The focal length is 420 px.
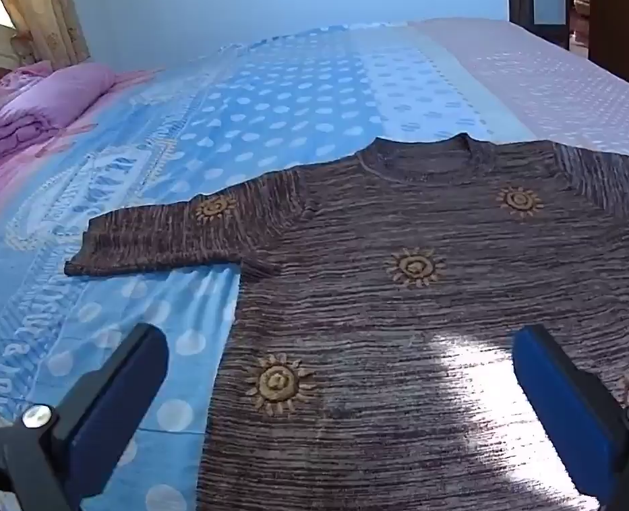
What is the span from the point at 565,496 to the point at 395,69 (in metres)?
0.877

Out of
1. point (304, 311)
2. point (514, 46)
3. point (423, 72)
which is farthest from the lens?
point (514, 46)

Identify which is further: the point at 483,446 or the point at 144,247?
the point at 144,247

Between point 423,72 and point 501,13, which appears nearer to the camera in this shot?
point 423,72

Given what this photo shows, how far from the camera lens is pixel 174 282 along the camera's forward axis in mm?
422

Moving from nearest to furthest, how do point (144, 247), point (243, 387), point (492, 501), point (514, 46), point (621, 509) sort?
1. point (621, 509)
2. point (492, 501)
3. point (243, 387)
4. point (144, 247)
5. point (514, 46)

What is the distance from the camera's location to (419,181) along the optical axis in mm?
484

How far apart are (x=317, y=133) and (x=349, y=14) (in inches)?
73.50

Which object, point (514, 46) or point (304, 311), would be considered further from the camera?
point (514, 46)

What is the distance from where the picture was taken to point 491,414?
0.256 m

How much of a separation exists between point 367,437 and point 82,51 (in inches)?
86.64

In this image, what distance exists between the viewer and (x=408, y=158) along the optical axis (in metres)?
0.528

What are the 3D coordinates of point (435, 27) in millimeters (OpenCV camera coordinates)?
(410, -776, 1218)

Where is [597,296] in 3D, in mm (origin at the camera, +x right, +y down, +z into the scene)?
(242, 42, 296)

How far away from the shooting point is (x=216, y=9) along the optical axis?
204.9 centimetres

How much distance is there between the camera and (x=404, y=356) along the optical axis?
0.305 m

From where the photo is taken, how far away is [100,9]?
77.40 inches

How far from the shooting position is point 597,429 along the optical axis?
63mm

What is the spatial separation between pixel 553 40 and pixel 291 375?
14.541 feet

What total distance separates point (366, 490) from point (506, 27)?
1434 millimetres

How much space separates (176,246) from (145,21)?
7.523 feet

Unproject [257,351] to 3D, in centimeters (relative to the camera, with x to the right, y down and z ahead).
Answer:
(-4.7, 7.9, 33.3)

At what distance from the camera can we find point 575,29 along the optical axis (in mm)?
3227
